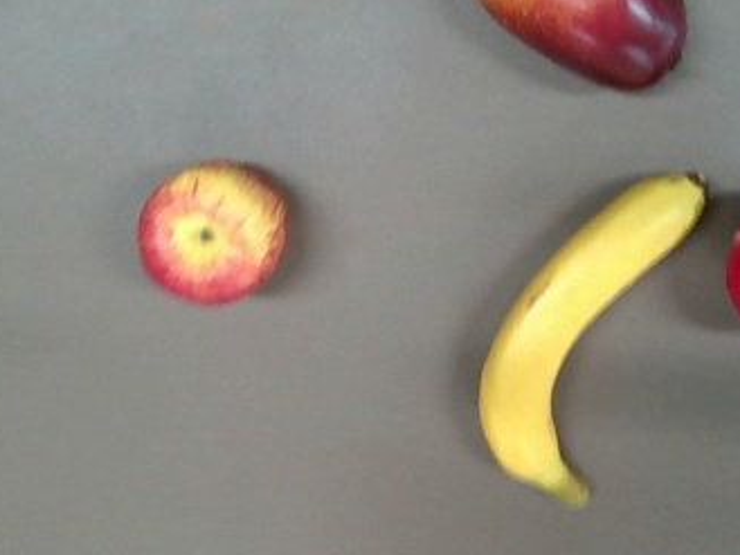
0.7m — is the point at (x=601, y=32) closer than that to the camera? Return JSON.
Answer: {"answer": true}
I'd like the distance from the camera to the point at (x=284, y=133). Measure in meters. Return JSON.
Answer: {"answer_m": 0.479}
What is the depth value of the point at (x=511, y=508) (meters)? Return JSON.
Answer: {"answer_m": 0.504}
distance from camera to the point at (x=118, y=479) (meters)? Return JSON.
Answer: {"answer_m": 0.526}
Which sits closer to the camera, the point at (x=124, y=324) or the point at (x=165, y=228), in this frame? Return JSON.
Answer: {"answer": "point at (x=165, y=228)"}
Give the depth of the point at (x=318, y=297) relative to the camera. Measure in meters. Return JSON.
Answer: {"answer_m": 0.493}
